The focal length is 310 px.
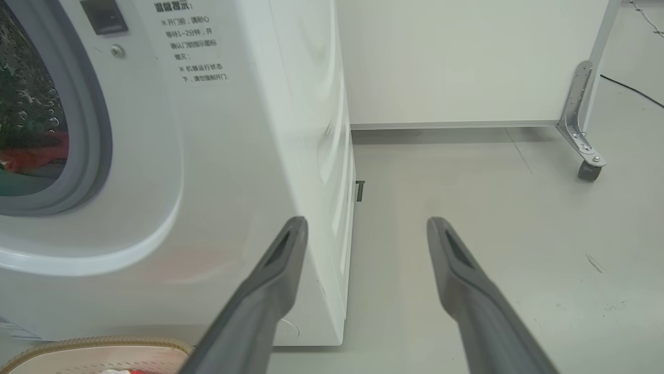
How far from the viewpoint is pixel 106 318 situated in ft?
1.381

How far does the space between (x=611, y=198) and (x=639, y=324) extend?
322 millimetres

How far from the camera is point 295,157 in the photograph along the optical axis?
9.85 inches

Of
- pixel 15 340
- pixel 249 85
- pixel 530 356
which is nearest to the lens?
pixel 530 356

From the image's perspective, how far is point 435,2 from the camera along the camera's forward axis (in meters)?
0.647

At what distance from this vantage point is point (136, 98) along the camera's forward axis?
228mm

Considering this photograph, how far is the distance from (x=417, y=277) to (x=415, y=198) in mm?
222

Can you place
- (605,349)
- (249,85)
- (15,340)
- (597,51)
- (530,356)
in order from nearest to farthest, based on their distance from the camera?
1. (530,356)
2. (249,85)
3. (605,349)
4. (15,340)
5. (597,51)

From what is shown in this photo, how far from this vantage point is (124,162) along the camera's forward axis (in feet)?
0.879

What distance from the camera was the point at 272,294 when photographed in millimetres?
74

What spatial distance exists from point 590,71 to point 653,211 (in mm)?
347

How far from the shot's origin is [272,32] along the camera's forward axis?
20.8cm

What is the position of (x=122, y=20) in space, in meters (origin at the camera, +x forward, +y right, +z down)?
(0.194, -0.128, -0.102)

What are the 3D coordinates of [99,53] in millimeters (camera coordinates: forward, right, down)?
(209, -152, -88)

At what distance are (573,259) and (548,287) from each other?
0.308 ft

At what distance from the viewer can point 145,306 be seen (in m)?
0.390

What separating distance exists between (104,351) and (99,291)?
74 mm

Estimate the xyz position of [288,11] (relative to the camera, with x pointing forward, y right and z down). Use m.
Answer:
(0.245, -0.034, -0.137)

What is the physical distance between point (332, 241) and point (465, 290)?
329 mm

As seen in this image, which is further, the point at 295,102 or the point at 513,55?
the point at 513,55

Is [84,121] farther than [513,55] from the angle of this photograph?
No

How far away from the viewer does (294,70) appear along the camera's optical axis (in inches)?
10.08
